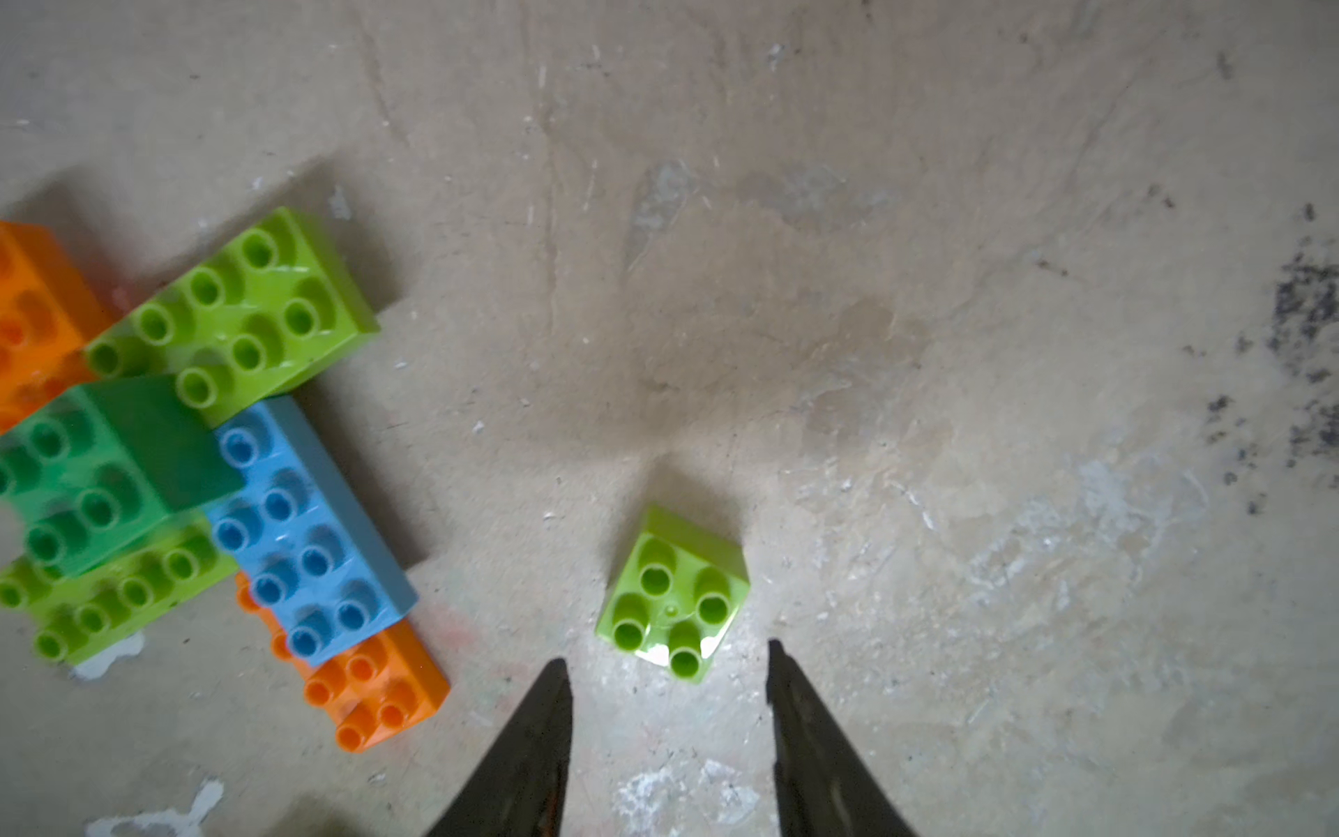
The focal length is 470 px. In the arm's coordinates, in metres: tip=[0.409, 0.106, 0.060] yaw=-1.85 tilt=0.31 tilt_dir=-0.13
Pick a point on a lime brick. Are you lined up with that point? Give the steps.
Lime brick: at (681, 588)
Going straight down, the gripper lands at: (674, 608)
Error right in the image ≈ 0.002 m
Error up in the image ≈ 0.005 m
Image right, in the arm's axes = (cos(yaw), sin(yaw)) = (cos(-1.85), sin(-1.85)) = (-0.276, -0.961)
Image up, in the arm's axes = (-sin(yaw), cos(yaw)) = (0.961, -0.276)
Move = error right × image right + error up × image up = 0.002 × (-0.276, -0.961) + 0.005 × (0.961, -0.276) = (0.004, -0.003) m
Target = tip + move = (0.409, 0.106) + (0.004, -0.003) = (0.413, 0.103) m
Length of the move = √(0.004² + (-0.003)²) = 0.005 m
Lined up (within 0.02 m)? 0.005 < 0.02, so yes
